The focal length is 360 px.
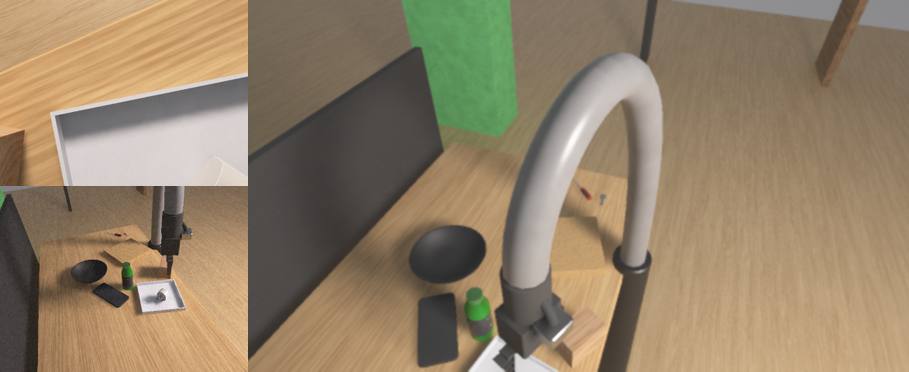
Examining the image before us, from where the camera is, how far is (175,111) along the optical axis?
246 mm

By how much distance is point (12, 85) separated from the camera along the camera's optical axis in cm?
25.1

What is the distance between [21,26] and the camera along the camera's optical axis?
0.992 meters

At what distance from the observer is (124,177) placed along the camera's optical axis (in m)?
0.246

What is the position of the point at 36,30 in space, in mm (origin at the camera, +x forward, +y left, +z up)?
(991, 240, 172)

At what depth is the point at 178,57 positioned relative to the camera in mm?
249

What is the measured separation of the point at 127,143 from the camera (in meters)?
0.246

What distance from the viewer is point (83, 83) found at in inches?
9.84

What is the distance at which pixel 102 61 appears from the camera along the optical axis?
25.0cm

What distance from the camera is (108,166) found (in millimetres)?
246
